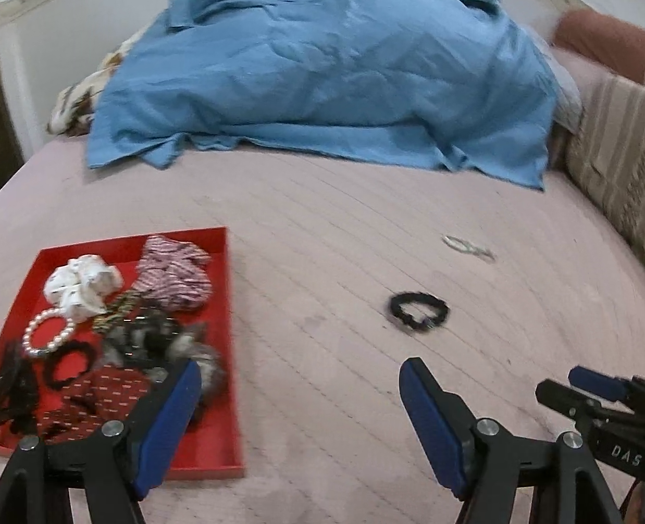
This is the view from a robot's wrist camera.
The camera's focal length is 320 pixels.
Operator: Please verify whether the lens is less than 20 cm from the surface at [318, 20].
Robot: no
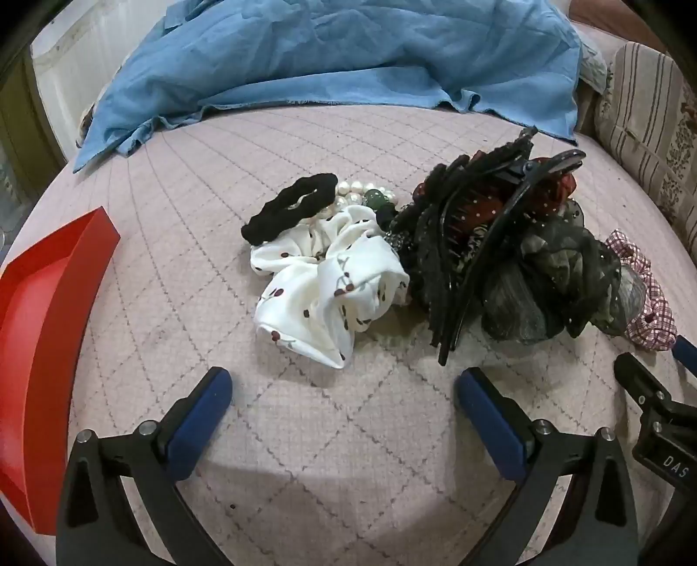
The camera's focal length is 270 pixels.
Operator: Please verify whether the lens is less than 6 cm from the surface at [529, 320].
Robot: no
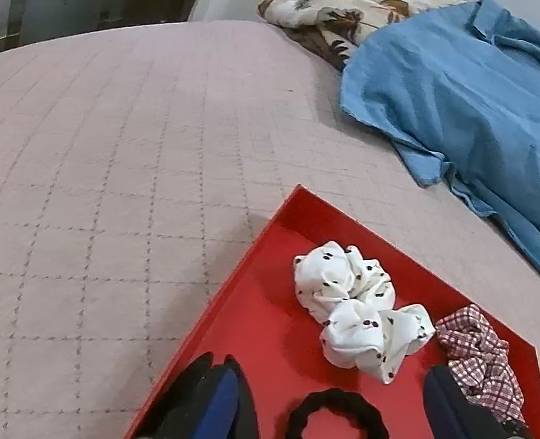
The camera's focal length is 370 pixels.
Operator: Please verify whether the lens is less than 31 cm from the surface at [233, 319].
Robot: yes
